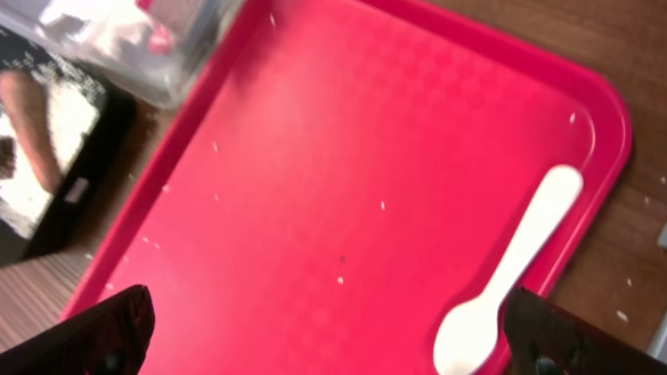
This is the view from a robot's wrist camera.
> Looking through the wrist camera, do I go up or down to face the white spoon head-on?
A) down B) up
A)
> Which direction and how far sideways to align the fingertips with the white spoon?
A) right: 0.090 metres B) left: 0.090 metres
A)
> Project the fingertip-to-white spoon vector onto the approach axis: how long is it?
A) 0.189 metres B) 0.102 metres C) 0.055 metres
B)
